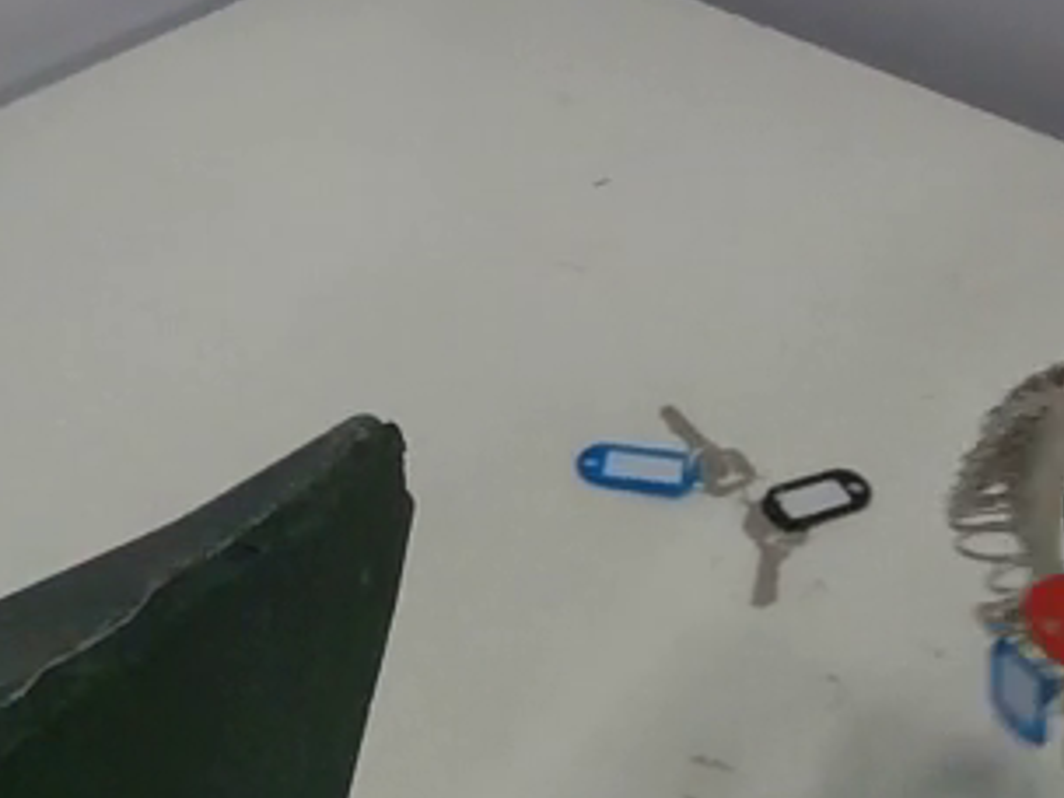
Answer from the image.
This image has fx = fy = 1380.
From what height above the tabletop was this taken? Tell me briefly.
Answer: The camera is 0.389 metres above the tabletop.
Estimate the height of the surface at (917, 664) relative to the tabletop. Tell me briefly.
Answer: Relative to the tabletop, the height of the surface at (917, 664) is 0.000 metres.
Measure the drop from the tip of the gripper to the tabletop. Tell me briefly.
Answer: To bring its tips level with the tabletop, the hand must descend 0.287 metres.
